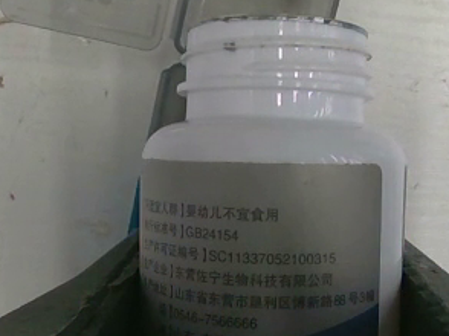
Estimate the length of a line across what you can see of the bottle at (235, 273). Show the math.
Physical span: about 4.6 cm
Opposite edges: (140, 273), (400, 274)
Span in pixels = sqrt((400 - 140)^2 + (274 - 273)^2) = 260 px
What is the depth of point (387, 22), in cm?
17.3
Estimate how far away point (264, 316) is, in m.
0.094
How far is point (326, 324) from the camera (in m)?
0.095
